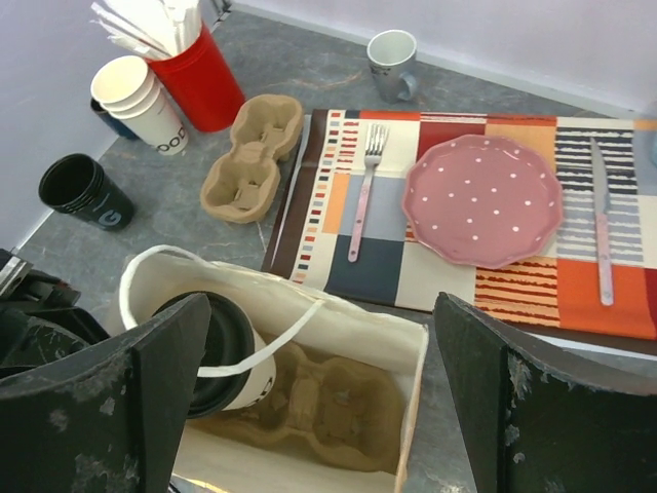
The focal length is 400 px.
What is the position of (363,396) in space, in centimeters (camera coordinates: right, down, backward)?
(4.0, 16.1, -43.1)

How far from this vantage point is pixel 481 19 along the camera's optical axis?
1.885 feet

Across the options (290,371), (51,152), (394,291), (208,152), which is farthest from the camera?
(51,152)

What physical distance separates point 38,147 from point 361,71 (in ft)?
1.90

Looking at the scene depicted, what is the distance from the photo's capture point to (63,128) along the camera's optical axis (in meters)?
0.72

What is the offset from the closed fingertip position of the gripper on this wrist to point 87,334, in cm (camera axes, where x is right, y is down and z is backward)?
(-14.3, 3.2, -9.3)

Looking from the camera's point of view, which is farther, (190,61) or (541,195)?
(190,61)

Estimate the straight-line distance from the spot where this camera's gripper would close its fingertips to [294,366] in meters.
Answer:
0.30

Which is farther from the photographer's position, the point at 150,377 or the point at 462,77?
the point at 462,77

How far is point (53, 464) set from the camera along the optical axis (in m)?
0.07

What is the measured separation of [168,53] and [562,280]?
611mm

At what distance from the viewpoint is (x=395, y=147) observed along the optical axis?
0.59 meters

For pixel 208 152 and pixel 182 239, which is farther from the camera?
pixel 208 152

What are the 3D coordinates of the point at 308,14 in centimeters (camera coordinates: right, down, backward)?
(-3.4, -44.0, -75.4)

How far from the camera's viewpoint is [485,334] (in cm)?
10.5

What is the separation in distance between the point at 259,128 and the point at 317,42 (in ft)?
0.74

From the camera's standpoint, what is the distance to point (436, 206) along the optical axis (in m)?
0.53

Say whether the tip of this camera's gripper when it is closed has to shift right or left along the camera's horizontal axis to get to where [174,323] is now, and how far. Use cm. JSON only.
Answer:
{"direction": "left", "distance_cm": 4.3}

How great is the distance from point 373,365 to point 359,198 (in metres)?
0.24

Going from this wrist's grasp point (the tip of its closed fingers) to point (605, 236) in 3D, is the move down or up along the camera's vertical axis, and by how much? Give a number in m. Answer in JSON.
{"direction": "up", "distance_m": 0.033}

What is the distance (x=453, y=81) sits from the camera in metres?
0.63

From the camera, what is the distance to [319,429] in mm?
404

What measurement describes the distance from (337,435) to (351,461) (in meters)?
0.03

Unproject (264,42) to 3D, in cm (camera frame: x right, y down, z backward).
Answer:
(-11.8, -38.8, -75.7)

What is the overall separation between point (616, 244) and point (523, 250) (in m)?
0.11

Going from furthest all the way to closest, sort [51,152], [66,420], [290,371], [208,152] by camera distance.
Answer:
1. [51,152]
2. [208,152]
3. [290,371]
4. [66,420]

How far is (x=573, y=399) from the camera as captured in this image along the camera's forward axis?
0.07m
